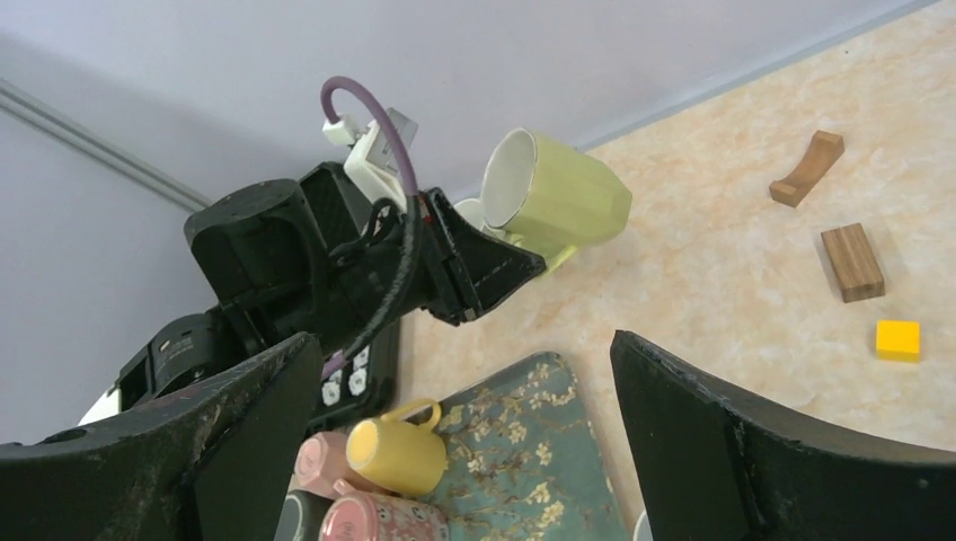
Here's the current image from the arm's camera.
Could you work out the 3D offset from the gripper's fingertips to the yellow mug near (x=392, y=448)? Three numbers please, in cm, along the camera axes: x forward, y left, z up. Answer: (40.0, 9.2, -17.6)
